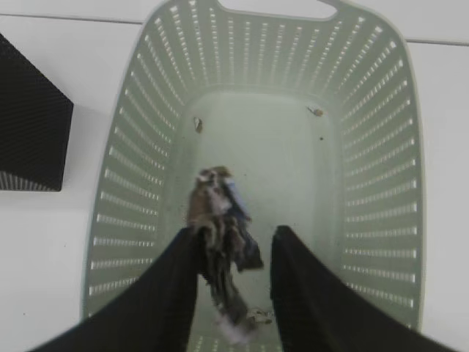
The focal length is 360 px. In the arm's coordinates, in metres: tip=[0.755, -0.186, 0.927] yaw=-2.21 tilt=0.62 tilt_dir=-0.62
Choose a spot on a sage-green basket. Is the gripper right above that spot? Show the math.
Sage-green basket: pixel (381, 147)
Spot straight below the gripper: (231, 234)
Error right in the image ≈ 0.090 m
Error up in the image ≈ 0.051 m
Image right, in the arm's axes = (cos(yaw), sin(yaw)) = (cos(-2.21), sin(-2.21)) = (-0.597, -0.803)
Image up, in the arm's axes = (-sin(yaw), cos(yaw)) = (0.803, -0.597)
Move = error right * image right + error up * image up = 0.090 * (-0.597, -0.803) + 0.051 * (0.803, -0.597) = (-0.013, -0.103) m
New position = tip + move = (0.755, -0.186) + (-0.013, -0.103) = (0.742, -0.289) m
Length of the move = sqrt((-0.013)^2 + (-0.103)^2) = 0.104 m
Lined up (within 0.02 m)? 0.104 >= 0.02, so no
